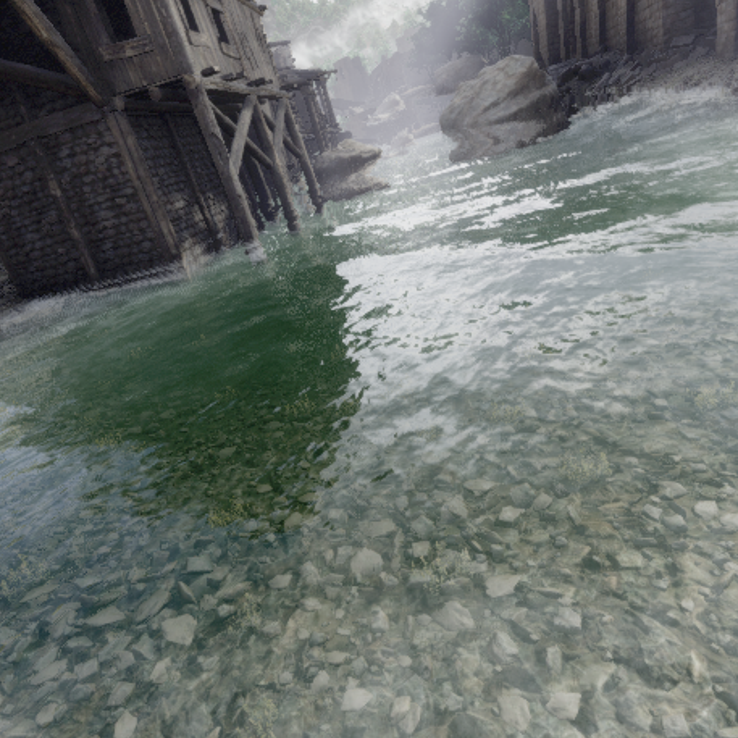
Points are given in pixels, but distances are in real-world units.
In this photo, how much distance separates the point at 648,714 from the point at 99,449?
6035mm

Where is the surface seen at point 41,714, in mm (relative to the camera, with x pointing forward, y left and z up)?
(3022, 2019, -2128)

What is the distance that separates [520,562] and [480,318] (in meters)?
4.44

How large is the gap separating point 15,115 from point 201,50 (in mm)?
5143

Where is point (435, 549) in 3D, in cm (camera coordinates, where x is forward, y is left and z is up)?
(358, -46, -128)

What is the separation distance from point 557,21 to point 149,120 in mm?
43610

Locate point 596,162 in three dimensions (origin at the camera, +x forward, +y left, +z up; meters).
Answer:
(15.40, -6.54, 5.92)

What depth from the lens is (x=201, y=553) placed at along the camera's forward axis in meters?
4.04

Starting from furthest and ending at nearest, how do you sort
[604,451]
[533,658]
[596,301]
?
[596,301] > [604,451] > [533,658]

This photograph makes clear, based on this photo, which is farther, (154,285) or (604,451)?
(154,285)

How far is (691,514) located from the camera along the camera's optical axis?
11.1ft

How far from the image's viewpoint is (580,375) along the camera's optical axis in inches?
209

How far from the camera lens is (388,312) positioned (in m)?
8.30

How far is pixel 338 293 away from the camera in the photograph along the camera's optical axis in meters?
10.2

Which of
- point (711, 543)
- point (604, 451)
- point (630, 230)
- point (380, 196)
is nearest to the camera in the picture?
point (711, 543)

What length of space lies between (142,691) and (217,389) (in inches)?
171

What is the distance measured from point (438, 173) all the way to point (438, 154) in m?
7.34

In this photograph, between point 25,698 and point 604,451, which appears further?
point 604,451

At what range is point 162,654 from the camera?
3.28 m

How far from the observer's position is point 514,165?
753 inches

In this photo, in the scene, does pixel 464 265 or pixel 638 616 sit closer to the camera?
pixel 638 616

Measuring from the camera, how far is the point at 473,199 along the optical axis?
15.8 metres

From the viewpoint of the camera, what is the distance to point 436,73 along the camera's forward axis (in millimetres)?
74157
